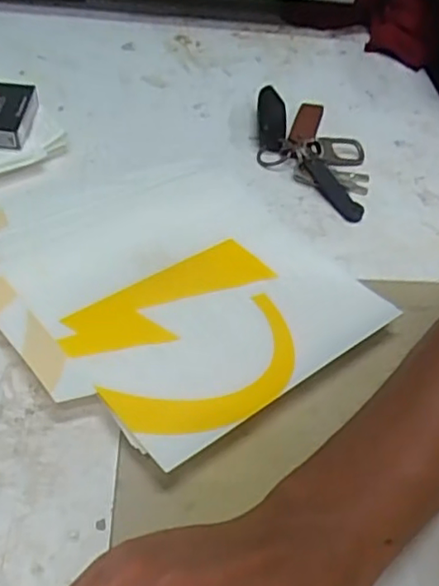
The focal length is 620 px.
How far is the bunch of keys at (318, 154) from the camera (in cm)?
51.1
